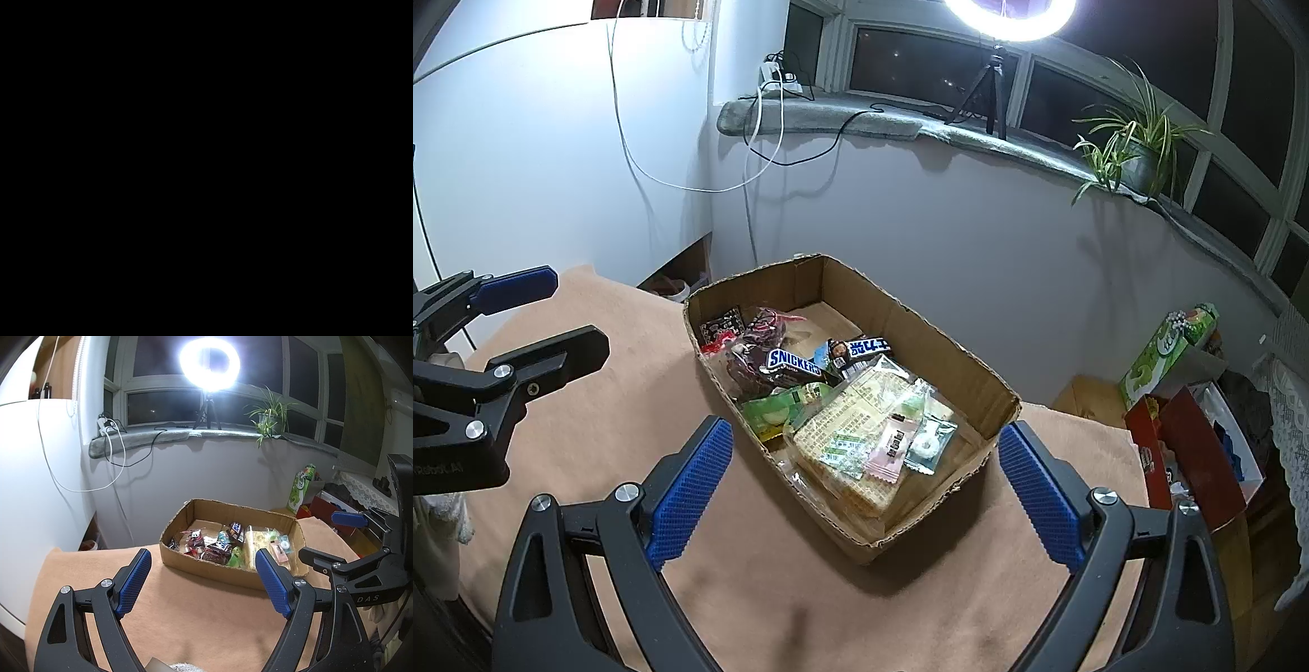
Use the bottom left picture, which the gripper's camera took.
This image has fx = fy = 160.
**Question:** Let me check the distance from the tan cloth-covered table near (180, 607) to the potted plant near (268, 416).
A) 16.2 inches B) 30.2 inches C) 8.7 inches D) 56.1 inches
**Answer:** B

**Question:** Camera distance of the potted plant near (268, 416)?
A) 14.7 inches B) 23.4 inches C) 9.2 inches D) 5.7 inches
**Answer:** B

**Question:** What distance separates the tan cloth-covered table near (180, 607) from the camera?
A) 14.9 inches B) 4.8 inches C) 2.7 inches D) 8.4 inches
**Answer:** D

